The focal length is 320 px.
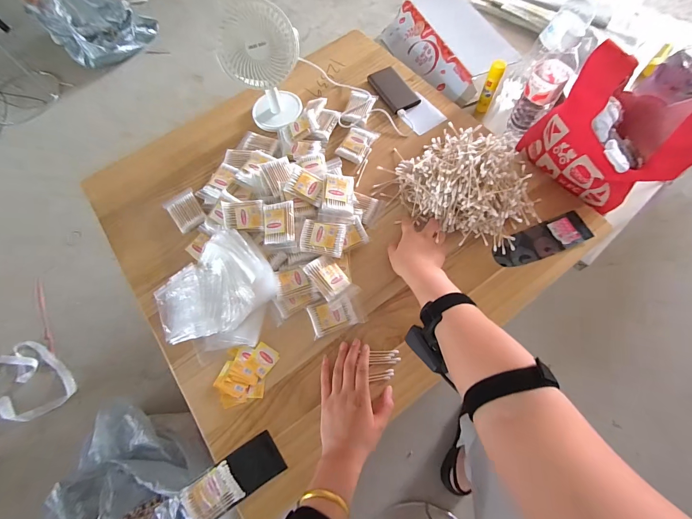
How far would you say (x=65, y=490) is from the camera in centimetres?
73.6

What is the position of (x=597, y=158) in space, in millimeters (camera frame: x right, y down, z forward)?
(422, -170, 533)

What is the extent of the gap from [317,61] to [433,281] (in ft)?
2.164

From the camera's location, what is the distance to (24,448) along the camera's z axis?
99.8cm

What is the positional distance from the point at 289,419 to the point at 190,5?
2.139 metres

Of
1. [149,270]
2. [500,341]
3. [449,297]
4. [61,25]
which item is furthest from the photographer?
[61,25]

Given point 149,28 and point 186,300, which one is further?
point 149,28

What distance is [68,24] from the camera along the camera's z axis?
57.55 inches

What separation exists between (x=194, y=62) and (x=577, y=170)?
170.1 centimetres

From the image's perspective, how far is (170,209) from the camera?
24.92 inches

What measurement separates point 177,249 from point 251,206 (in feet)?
0.579

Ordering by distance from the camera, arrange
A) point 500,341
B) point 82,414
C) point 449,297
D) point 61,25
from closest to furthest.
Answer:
point 500,341 < point 449,297 < point 82,414 < point 61,25

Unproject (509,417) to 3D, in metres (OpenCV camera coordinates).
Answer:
(0.147, 0.142, 0.285)

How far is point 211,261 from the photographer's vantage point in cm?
56.1

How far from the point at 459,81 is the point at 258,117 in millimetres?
466

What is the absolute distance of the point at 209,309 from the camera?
535 mm

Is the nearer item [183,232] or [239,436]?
[239,436]

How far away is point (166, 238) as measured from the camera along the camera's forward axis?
0.610m

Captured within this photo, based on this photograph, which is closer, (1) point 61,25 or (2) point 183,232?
(2) point 183,232

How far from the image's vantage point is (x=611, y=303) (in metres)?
1.087

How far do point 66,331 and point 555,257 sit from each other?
58.59 inches

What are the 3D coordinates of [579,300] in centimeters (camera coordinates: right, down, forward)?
(82.4, 14.6, 112.3)

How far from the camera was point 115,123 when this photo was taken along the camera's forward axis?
1412 mm
